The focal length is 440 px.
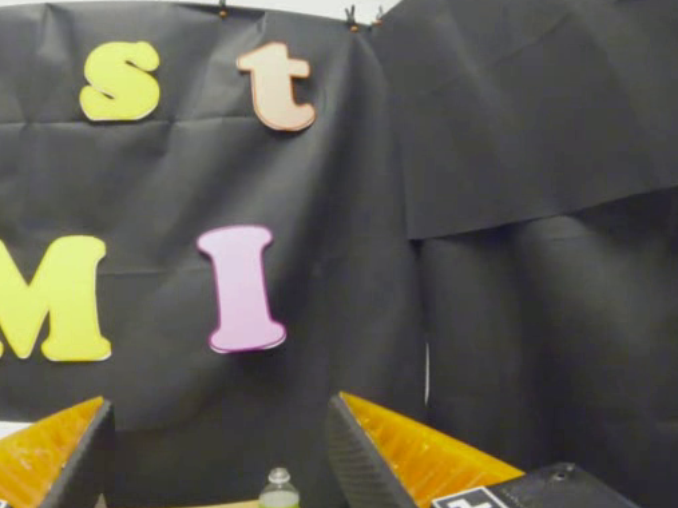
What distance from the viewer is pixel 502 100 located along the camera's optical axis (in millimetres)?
763

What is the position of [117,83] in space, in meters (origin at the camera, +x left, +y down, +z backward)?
(0.484, -0.451, -0.805)

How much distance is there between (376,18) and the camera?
44.30 inches

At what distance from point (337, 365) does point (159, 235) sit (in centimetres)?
50.5

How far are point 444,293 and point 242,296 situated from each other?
1.425 ft

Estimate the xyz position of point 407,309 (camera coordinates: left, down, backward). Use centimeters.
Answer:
(-16.3, 14.3, -97.8)

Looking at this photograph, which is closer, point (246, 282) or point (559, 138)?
point (559, 138)

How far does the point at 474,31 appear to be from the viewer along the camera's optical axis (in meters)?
0.796

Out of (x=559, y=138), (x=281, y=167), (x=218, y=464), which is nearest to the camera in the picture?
(x=559, y=138)

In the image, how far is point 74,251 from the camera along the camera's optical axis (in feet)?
2.425

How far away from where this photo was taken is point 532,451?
663 mm

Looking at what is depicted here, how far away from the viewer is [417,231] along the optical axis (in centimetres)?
98.0

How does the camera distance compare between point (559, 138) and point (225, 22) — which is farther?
point (225, 22)

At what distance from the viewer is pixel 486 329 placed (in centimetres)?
81.5

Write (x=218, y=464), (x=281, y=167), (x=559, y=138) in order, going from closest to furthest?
(x=559, y=138), (x=218, y=464), (x=281, y=167)

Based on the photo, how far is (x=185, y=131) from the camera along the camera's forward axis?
86.8 cm

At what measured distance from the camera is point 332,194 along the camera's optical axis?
979 millimetres

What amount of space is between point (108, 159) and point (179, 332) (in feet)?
1.457

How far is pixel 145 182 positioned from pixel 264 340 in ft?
1.503

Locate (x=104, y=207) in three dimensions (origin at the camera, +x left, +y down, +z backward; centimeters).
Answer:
(47.9, -10.9, -78.1)

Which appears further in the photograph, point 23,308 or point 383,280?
point 383,280

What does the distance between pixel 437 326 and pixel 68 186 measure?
2.856 ft

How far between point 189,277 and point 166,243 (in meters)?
0.092
